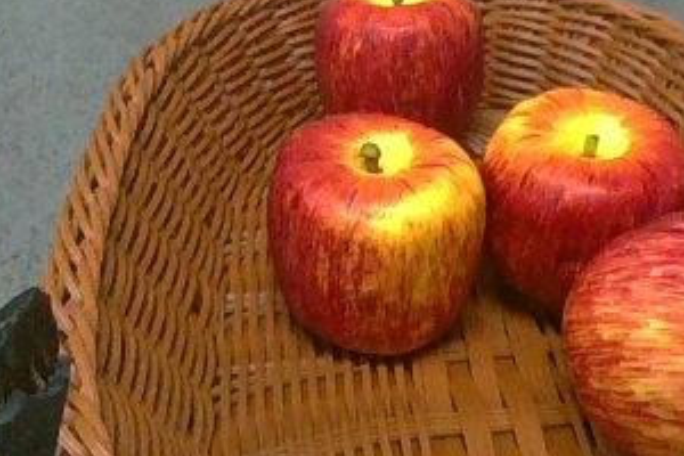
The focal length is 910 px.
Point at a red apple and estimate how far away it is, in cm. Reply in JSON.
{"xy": [377, 201], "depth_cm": 26.3}
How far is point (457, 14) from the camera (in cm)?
35.5
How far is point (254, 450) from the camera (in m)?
0.26
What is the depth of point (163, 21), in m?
0.53
